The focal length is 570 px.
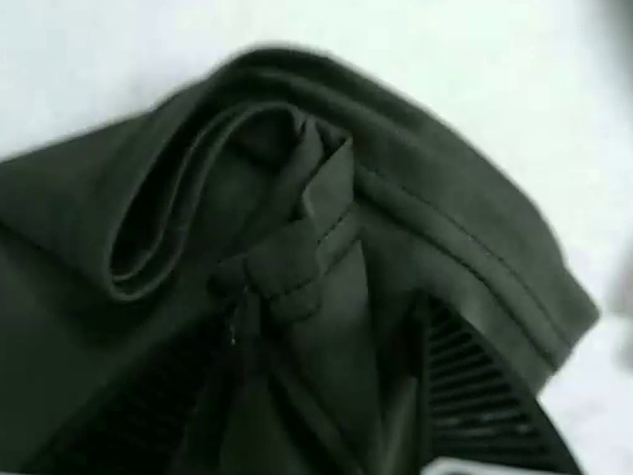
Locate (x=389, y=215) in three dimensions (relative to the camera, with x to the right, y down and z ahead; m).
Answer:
(0.017, -0.005, 0.133)

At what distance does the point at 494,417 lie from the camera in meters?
0.09

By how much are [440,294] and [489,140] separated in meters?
0.05

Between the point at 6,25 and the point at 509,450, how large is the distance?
141 mm

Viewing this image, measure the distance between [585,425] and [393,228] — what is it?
7.2 centimetres

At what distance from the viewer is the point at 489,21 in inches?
5.94

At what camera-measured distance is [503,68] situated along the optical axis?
15.1 cm

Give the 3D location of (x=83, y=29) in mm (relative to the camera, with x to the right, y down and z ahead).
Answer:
(-57, -51, 136)

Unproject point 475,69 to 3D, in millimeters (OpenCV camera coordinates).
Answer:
(41, -43, 151)

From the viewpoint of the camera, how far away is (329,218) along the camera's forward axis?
0.423 ft

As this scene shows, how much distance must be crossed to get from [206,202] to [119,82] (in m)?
0.04

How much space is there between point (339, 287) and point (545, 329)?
51 millimetres

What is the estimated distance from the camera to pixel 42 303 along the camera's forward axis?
0.439ft

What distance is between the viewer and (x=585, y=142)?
0.15 m

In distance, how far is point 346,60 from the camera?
0.15 m

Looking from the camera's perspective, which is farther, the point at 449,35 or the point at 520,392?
the point at 449,35

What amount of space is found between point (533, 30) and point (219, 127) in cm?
8.6

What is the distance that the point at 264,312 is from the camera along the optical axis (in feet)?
0.42

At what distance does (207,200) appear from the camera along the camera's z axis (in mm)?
135

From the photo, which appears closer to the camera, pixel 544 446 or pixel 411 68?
pixel 544 446

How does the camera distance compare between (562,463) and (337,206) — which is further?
(337,206)
